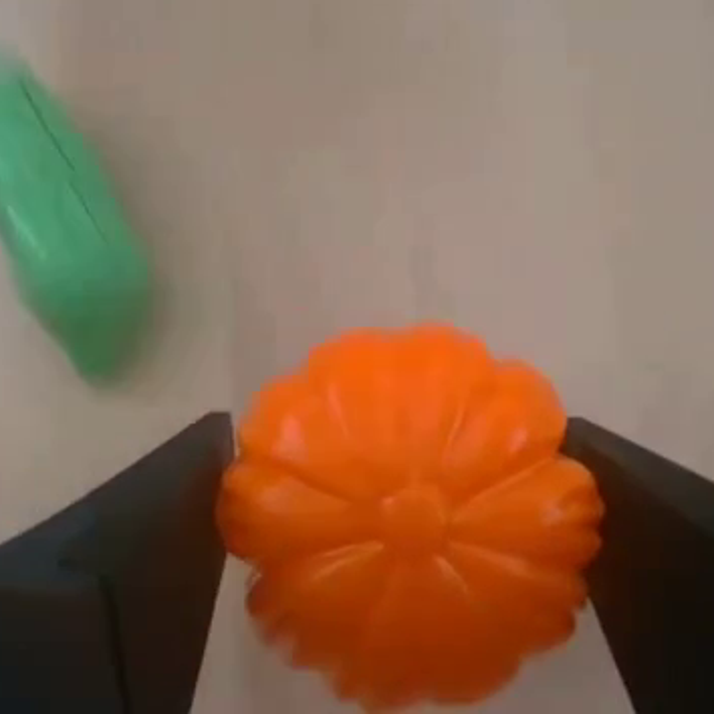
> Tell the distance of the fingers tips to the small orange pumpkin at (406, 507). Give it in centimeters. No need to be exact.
Around 3 centimeters to the small orange pumpkin at (406, 507).
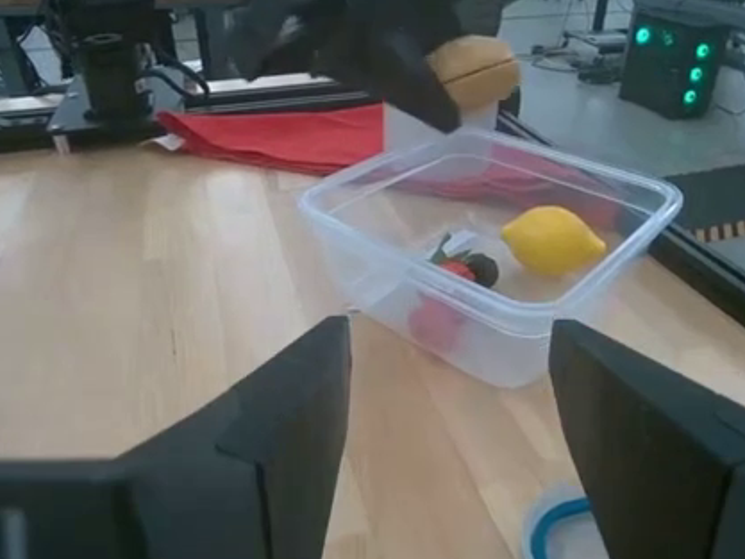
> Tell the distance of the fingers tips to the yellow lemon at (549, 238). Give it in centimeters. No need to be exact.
Around 27 centimeters to the yellow lemon at (549, 238).
